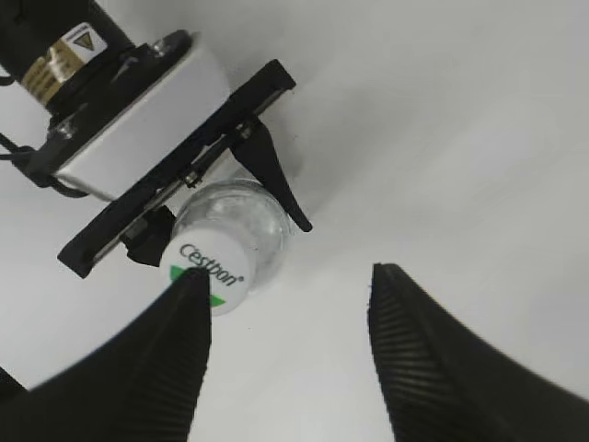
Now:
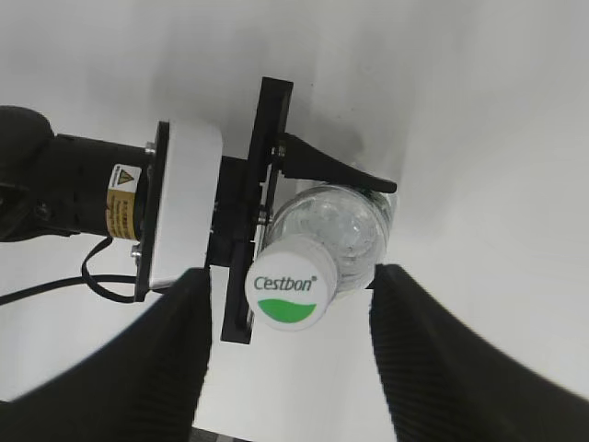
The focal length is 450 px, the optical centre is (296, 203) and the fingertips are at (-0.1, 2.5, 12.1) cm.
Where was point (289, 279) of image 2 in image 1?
[218, 264]
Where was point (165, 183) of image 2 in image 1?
[150, 92]
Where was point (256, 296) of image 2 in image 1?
[174, 260]
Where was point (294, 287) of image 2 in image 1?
[216, 274]
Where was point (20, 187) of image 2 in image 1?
out of view
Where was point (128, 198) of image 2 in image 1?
[74, 64]
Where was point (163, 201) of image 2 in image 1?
[135, 107]
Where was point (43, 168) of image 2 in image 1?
out of view
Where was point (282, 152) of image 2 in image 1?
[246, 134]
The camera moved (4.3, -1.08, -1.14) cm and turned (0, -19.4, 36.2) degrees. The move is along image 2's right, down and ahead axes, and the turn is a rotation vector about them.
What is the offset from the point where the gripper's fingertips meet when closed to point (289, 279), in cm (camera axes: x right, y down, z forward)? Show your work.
In image 1: (218, 264)
Lens distortion: small
Without the rotation = (218, 264) rotated by (0, 19.4, -36.2) degrees = (414, 252)
Shift in x = 414 - 289 = 125 px
Pixels from centre = 414 - 296 = 118 px
Depth = (focal length · move right - pixels from centre · move ahead) / shift = (450 · 4.3 - 118 · (-1.14)) / 125 = (1935 - (-134.52)) / 125 = 2069.52 / 125 = 16.6 cm
Right of the camera = (x - centre x) · depth / focal length = (289 - 296) · 16.6 / 450 = -0.3 cm
Down from the camera = (y - centre y) · depth / focal length = (279 - 203) · 16.6 / 450 = 2.8 cm
From the fingertips = (right, down, depth) - fingertips = (-0.3, 2.8, 16.6) - (-0.1, 2.5, 12.1) = (-0.2, 0.3, 4.5) cm
Between the fingers? no
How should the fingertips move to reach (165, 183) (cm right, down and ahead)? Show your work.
In image 1: (150, 92)
Lens distortion: small
Without the rotation = (150, 92) rotated by (0, 19.4, -36.2) degrees = (264, 155)
Shift in x = 264 - 165 = 99 px
Pixels from centre = 264 - 296 = -32 px
Depth = (focal length · move right - pixels from centre · move ahead) / shift = (450 · 4.3 - (-32) · (-1.14)) / 99 = (1935 - 36.48) / 99 = 1898.52 / 99 = 19.2 cm
Right of the camera = (x - centre x) · depth / focal length = (165 - 296) · 19.2 / 450 = -5.6 cm
Down from the camera = (y - centre y) · depth / focal length = (183 - 203) · 19.2 / 450 = -0.9 cm
From the fingertips = (right, down, depth) - fingertips = (-5.6, -0.9, 19.2) - (-0.1, 2.5, 12.1) = (-5.5, -3.4, 7.1) cm
Between the fingers? no
